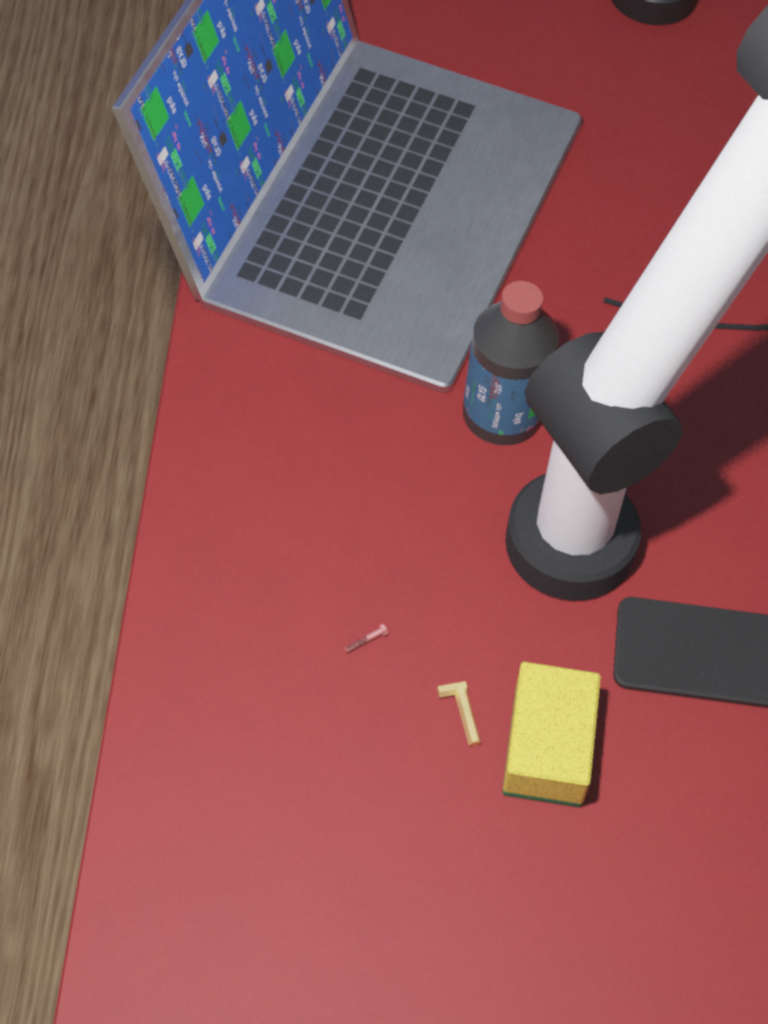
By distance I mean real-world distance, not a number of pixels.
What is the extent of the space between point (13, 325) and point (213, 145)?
102.4 centimetres

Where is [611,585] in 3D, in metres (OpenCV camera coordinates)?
(0.170, 0.055, 1.420)

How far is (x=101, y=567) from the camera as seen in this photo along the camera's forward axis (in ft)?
7.53

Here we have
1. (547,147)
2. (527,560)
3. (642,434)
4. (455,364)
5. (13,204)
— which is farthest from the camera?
(13,204)

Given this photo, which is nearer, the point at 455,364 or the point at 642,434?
the point at 642,434

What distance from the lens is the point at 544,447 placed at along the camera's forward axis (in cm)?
150.1

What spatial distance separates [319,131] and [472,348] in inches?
12.75

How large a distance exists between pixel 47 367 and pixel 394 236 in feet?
3.17

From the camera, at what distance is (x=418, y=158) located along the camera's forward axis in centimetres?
164.2

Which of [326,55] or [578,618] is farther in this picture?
[326,55]

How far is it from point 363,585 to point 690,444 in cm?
29.3

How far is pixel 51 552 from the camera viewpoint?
2.30 m

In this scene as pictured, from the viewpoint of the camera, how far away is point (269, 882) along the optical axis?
51.03 inches

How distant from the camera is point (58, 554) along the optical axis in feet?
7.55

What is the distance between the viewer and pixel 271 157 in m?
1.61

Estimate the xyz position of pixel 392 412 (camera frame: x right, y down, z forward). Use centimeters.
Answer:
(0.7, -7.9, 151.2)

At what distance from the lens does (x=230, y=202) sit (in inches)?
61.50
